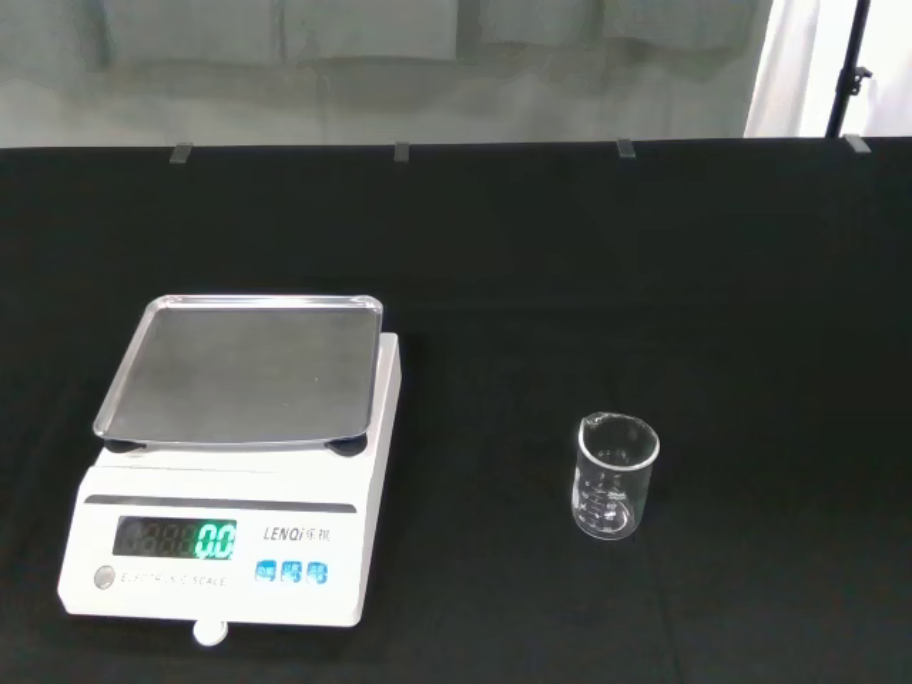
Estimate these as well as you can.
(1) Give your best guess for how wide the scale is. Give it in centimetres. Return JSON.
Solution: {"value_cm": 18.7}
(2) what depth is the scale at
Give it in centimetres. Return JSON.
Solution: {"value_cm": 58.9}
